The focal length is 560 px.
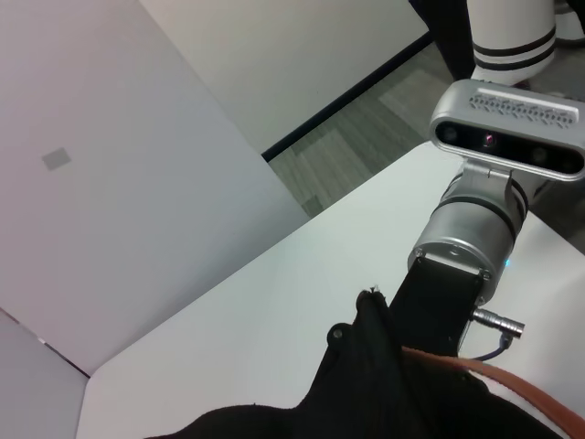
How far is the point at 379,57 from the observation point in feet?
9.461

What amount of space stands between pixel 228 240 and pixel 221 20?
2.016 m

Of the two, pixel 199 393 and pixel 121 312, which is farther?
pixel 121 312

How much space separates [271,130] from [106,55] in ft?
7.627

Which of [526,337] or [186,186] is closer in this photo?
[526,337]

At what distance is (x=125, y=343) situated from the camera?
2.782ft

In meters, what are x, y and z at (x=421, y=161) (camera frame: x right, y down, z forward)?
(0.178, -0.080, 0.734)

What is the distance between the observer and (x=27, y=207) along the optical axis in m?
0.710

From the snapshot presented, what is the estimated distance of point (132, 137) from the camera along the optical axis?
70.7 centimetres

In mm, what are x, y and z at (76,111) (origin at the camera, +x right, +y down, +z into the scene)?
(-253, -134, 675)

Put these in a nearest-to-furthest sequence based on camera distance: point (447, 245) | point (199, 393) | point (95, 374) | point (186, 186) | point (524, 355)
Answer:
point (447, 245)
point (524, 355)
point (199, 393)
point (186, 186)
point (95, 374)

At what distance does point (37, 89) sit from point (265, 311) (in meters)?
0.379

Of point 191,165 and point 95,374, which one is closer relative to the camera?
point 191,165

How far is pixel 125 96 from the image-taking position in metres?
0.683

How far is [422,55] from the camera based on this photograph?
9.417 feet

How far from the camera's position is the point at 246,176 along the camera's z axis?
2.554ft

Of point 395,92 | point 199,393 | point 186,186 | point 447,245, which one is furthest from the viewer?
point 395,92

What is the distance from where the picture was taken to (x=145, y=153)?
0.721 m

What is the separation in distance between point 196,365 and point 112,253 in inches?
7.66

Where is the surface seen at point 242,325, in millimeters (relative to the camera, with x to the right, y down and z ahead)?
(-57, 133, 719)

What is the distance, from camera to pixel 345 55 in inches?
111.27

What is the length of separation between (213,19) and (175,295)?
2.029 metres
